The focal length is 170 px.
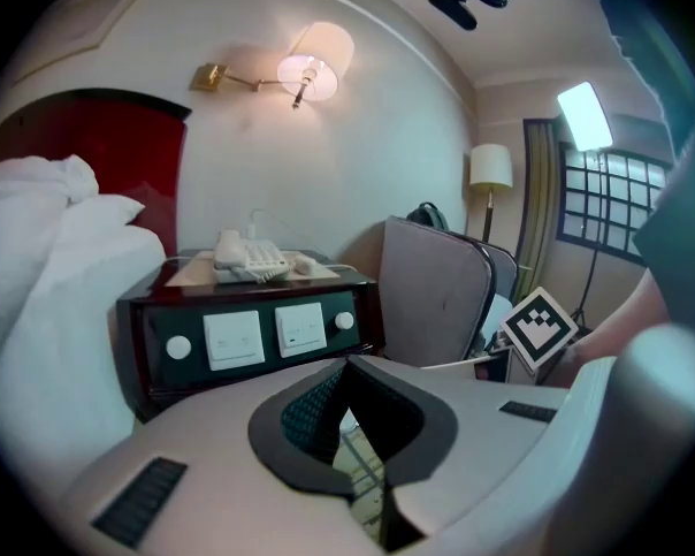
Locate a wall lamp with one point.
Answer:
[315,66]

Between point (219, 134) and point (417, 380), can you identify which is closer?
point (417, 380)

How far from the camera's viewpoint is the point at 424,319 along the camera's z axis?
660mm

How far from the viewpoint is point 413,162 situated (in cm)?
98.3

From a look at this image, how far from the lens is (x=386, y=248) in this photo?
2.799ft

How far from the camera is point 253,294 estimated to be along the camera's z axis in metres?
0.27

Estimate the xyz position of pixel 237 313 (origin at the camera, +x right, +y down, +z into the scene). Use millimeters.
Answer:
(-177, 59, 253)

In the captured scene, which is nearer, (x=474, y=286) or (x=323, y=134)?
(x=474, y=286)

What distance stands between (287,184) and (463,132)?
1.91 metres

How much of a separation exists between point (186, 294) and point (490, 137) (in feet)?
9.37

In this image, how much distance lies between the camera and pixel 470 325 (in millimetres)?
496

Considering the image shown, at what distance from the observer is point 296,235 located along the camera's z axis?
0.72m

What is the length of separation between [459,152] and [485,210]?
2.311 feet

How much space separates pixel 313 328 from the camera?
0.31m

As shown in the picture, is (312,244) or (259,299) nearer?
(259,299)

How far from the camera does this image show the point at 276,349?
0.917 ft

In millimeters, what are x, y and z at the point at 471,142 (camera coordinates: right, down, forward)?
(1394, -1510, 1382)

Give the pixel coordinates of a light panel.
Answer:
(585, 113)

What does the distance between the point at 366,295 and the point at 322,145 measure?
0.70 meters
